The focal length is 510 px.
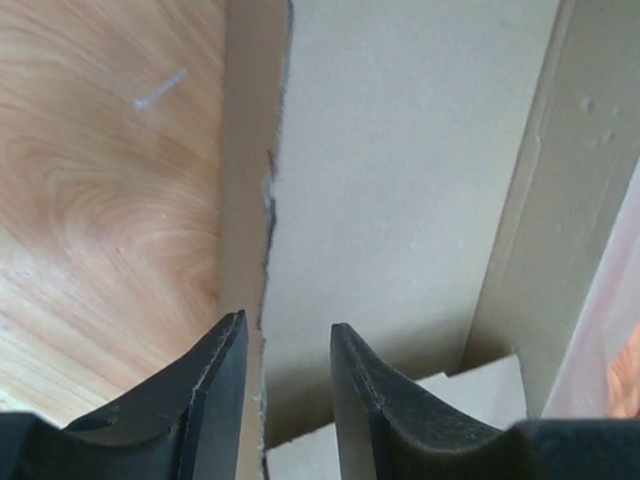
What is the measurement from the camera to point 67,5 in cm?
14.6

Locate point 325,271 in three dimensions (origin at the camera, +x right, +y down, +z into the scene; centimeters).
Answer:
(0.2, 1.5, 24.4)

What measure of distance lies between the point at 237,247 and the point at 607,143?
0.640ft

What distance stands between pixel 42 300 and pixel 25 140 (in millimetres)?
56

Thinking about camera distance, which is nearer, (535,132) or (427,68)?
(427,68)

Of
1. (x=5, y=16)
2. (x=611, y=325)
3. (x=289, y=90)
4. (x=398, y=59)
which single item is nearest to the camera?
(x=5, y=16)

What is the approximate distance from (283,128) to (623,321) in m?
0.43

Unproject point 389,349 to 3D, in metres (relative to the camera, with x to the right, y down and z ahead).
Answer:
(0.040, 0.064, 0.295)

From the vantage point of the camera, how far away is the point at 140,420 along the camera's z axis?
2.92 inches

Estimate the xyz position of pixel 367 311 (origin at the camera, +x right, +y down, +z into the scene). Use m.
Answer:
(0.025, 0.038, 0.272)

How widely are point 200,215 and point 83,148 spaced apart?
5.0 cm

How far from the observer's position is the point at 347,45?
0.673 feet

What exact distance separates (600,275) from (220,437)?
0.814 feet

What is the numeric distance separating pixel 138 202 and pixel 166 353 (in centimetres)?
6.8

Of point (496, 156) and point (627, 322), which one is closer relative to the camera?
point (496, 156)

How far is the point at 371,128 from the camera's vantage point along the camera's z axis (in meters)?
0.23

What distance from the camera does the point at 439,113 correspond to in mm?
248

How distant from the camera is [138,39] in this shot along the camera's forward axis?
161 mm

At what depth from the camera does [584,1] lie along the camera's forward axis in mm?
265

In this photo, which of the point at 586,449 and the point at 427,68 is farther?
the point at 427,68

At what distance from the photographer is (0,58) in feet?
0.46

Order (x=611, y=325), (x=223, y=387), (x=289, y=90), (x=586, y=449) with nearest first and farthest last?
1. (x=586, y=449)
2. (x=223, y=387)
3. (x=289, y=90)
4. (x=611, y=325)

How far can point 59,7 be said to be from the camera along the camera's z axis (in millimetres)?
145
